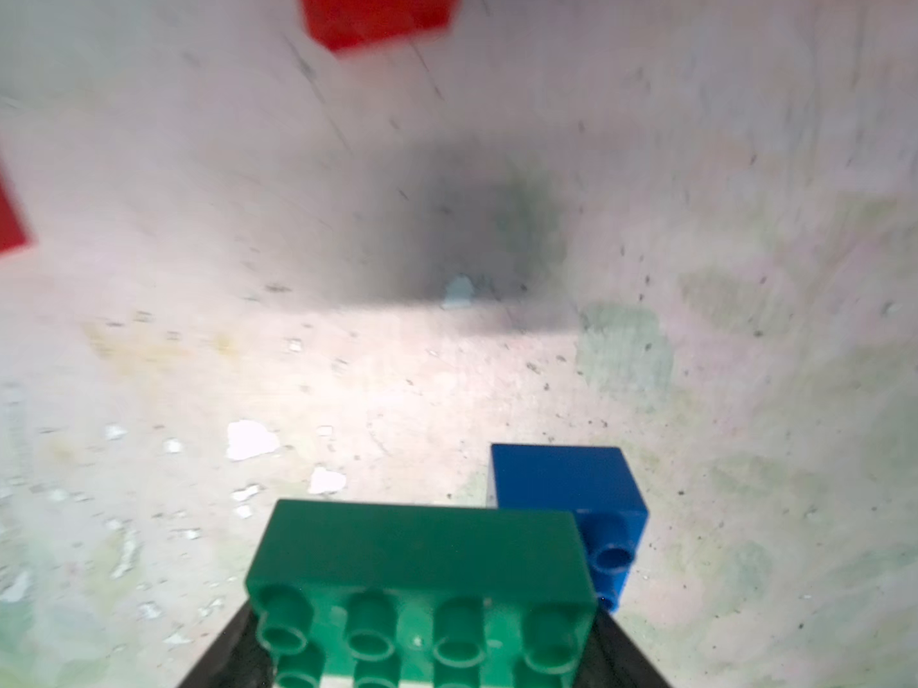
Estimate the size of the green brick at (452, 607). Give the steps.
Real size: about 5.8 cm
Opposite edges: (250, 599), (594, 613)
Size in pixels = sqrt((594 - 250)^2 + (613 - 599)^2) = 344 px
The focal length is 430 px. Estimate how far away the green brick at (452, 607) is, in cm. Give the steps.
Depth = focal length * real size / size in pixels = 430 * 5.8 / 344 = 7.2 cm
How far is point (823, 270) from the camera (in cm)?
14.2
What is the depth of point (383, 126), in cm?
12.5
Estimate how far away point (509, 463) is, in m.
0.101
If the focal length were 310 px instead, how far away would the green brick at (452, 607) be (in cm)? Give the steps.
Depth = focal length * real size / size in pixels = 310 * 5.8 / 344 = 5.2 cm
